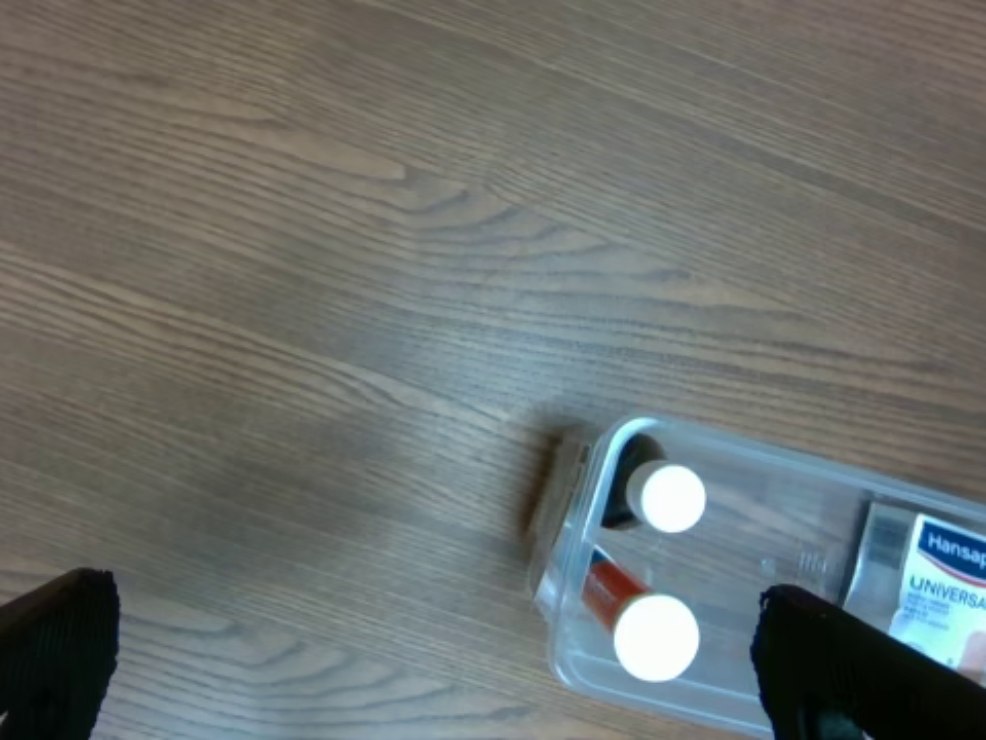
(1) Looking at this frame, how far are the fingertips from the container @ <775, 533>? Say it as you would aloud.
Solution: fifteen inches
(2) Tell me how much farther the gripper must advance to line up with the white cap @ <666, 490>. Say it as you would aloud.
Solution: seven inches
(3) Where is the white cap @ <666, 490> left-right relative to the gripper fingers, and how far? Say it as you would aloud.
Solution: right: four inches
